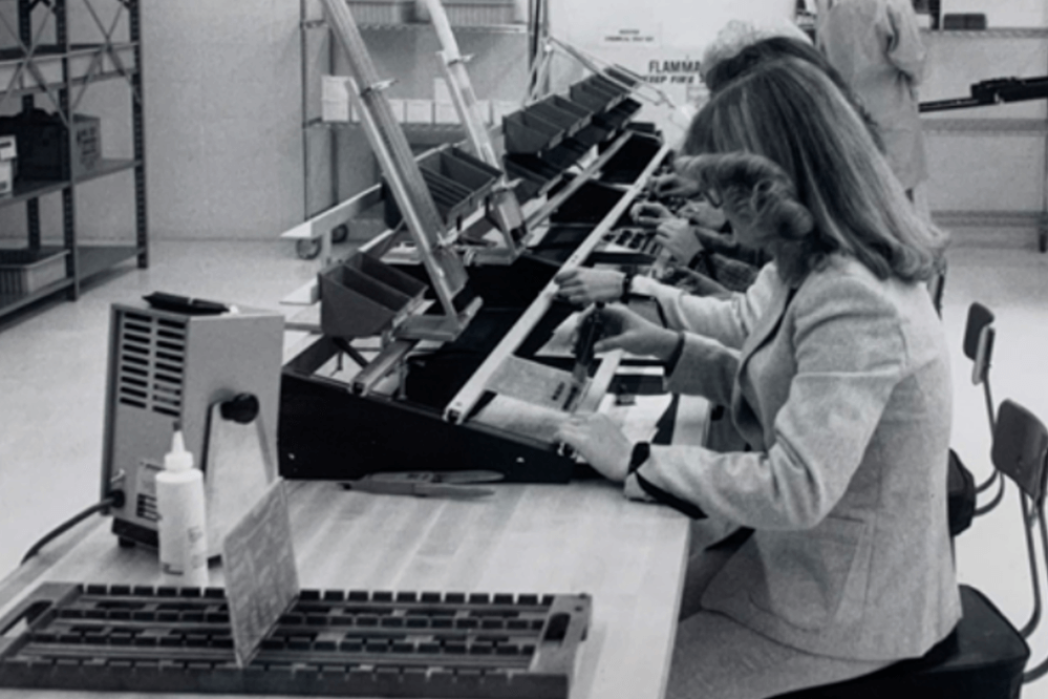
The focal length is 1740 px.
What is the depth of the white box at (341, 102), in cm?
789.1
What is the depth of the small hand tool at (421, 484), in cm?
237.3
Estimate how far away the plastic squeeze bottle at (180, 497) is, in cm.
197.4
